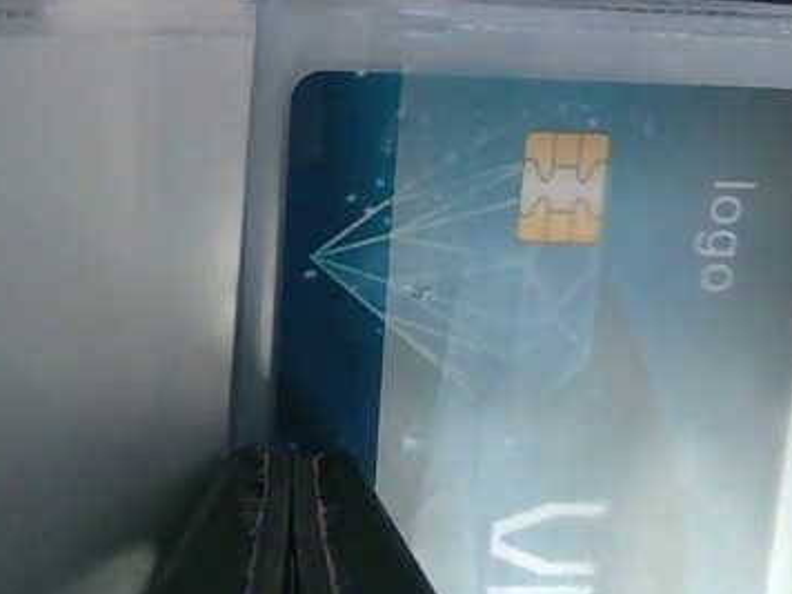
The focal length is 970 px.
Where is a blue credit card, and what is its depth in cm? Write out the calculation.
Location: (552, 230)
Edge pixels: (274, 362), (789, 398)
Size in pixels = √((789 − 274)² + (398 − 362)²) = 516 px
Actual size ≈ 5.4 cm
Depth = focal length × actual size ÷ size in pixels = 970 × 5.4 ÷ 516 = 10.2 cm
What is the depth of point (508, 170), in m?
0.09
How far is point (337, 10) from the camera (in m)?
0.09
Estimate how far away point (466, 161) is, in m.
0.09
